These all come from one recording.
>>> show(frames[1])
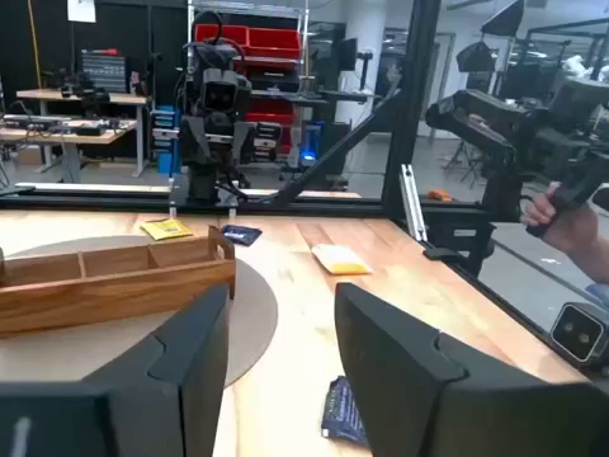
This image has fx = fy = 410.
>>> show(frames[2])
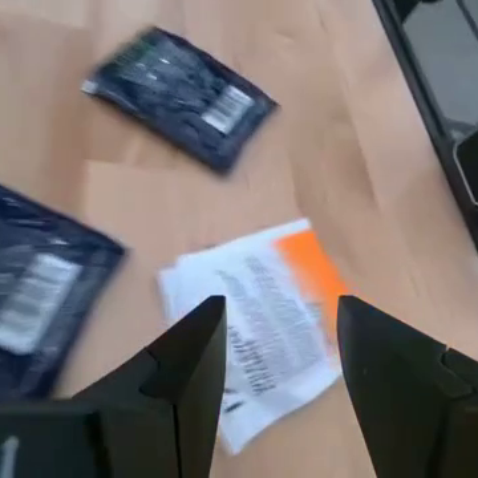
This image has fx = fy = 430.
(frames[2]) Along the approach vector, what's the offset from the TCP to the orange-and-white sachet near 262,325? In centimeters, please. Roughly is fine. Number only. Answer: 4
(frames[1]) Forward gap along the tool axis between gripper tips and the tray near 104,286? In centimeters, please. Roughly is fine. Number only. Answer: 26
